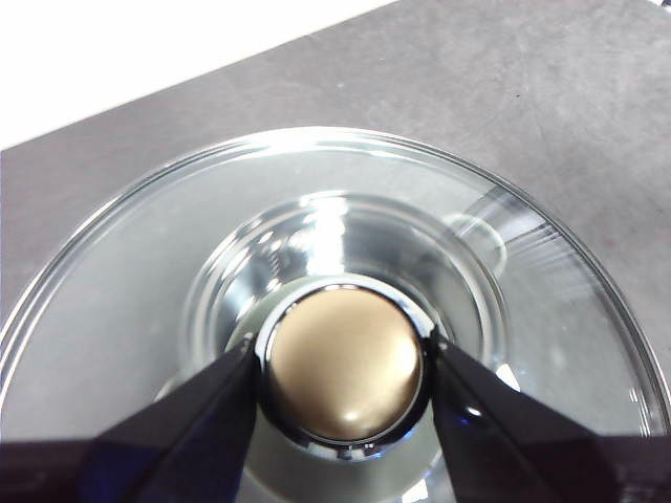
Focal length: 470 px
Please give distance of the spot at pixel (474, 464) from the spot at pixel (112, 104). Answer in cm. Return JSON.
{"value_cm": 69.8}

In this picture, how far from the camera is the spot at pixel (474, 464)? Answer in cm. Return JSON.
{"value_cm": 9.3}

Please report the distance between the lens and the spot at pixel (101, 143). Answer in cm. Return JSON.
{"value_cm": 62.5}

